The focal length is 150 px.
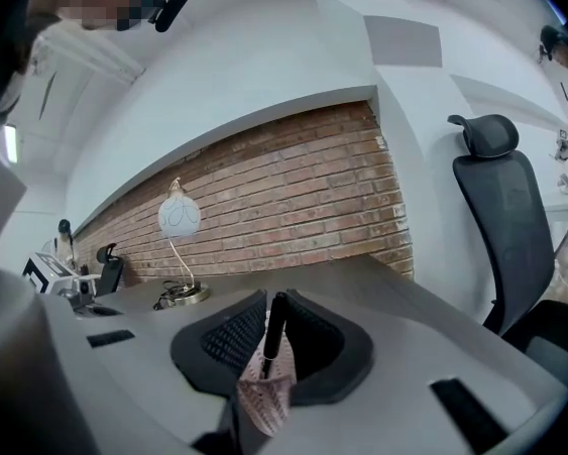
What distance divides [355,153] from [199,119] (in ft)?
2.481

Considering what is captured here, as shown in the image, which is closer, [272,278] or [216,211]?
[272,278]

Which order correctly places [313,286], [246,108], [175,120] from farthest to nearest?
[175,120] → [246,108] → [313,286]

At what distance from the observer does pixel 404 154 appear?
0.462 meters

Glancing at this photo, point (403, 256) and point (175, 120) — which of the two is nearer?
point (403, 256)

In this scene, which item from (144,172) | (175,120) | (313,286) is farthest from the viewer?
(144,172)

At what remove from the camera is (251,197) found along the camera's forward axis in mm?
682

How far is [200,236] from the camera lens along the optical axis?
74.3 centimetres

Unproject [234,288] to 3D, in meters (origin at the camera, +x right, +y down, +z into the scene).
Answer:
(-0.171, 0.215, 0.503)

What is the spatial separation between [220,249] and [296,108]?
74.8 centimetres

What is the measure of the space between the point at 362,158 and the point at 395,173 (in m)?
0.160

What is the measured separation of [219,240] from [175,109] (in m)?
0.817

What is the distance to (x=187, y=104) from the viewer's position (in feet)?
1.944

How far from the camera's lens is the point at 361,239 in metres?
0.594

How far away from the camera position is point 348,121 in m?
0.583

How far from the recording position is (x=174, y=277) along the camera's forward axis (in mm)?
777

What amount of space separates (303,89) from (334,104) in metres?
0.160

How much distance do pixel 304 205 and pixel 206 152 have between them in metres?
0.615

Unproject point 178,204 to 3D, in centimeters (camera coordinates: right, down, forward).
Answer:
(-30.3, -6.3, 37.6)

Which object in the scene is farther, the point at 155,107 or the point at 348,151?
the point at 155,107

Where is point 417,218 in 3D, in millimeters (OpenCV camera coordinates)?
(514, -27, 484)

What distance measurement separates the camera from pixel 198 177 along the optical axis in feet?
2.431

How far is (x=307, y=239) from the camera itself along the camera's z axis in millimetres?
637
